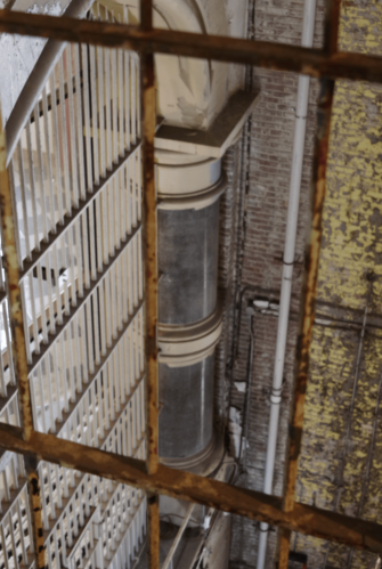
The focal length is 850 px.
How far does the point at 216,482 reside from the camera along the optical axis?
1239 millimetres

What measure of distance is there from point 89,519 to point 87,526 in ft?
0.16

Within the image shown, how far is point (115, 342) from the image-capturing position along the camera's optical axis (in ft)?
17.3

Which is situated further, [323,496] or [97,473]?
[323,496]

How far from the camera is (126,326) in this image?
5409mm

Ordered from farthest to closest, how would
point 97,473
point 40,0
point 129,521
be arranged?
point 129,521
point 40,0
point 97,473

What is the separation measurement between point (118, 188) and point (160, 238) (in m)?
0.92

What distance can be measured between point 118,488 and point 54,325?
1751 mm

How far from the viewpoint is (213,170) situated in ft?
18.9

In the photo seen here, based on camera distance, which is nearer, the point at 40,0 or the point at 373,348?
the point at 40,0

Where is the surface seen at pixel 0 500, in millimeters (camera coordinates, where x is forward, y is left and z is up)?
(3974, 873, -978)

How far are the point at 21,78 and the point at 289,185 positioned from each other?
3.47 metres

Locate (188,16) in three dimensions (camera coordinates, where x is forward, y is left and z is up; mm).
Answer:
(4661, 12, 1513)

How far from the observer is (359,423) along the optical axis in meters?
7.04

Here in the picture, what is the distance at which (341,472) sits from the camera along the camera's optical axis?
733cm

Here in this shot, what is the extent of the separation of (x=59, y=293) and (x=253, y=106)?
7.68 ft

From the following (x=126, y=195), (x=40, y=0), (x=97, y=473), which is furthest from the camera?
(x=126, y=195)

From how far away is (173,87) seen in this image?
5.17 meters

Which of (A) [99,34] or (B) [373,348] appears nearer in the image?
(A) [99,34]

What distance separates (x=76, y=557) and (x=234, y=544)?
3259 mm

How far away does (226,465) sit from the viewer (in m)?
7.42

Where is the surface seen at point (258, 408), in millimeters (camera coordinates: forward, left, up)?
(7328, -567, -1040)

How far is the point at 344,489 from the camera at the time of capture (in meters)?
7.39
